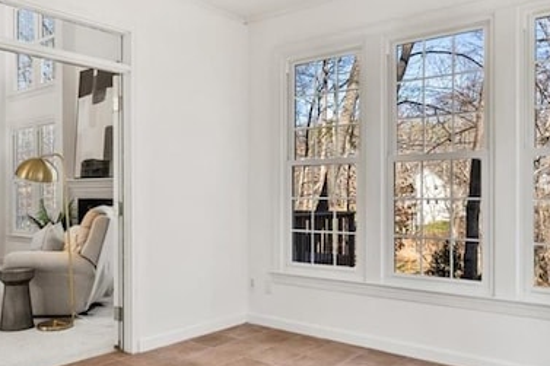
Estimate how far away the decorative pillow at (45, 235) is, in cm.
555.9
